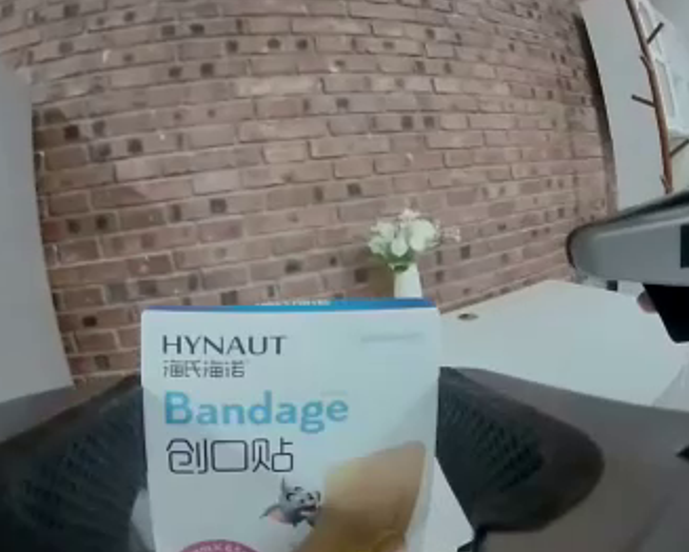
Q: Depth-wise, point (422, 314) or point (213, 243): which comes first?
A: point (422, 314)
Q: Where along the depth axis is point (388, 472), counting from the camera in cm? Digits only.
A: 9
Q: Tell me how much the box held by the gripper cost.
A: I can't tell what the box cost from the photo.
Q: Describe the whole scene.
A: A gripper holds a white and blue box of HYNAUT bandages close to the camera. Behind it is a white tabletop with pale flowers in a white vase, set against a reddish-brown brick wall. Part of a grey device shows at the right edge.
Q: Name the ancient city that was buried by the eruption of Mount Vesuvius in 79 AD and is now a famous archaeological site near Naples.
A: That city is Pompeii.
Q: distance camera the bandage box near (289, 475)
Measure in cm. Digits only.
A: 8
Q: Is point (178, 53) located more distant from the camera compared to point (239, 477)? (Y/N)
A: Y.
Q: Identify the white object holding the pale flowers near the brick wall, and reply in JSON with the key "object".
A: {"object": "vase"}
